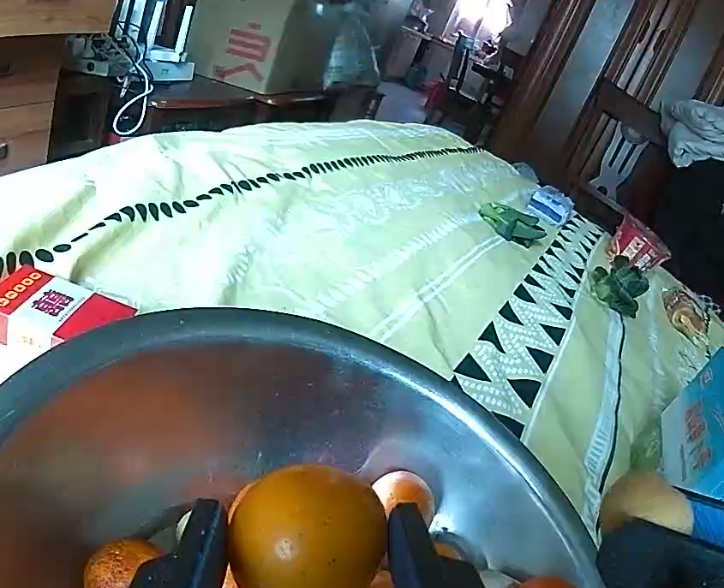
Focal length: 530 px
I need the actual distance from the point at [363, 81] to the point at [517, 225], not the on-screen one. Measure in centimeters.

133

What is the distance between the camera and the point at [42, 483], in centimeters?

15

what's the real distance the point at [458, 114] to the point at [0, 1]
Measure in centimeters.

416

is the point at [364, 44] behind the point at [0, 1] depth-wise
(Y/N)

Y.

Camera-wise, the point at [458, 114] or the point at [517, 225], which is closer?

point at [517, 225]

Range to the point at [591, 216], in centimeters?

190

Tell me how far it is between the point at [591, 216] and the point at [364, 44]. Measure in centimeters.

107

Report the depth value at the point at [363, 81]. Measure in centimeters.

192

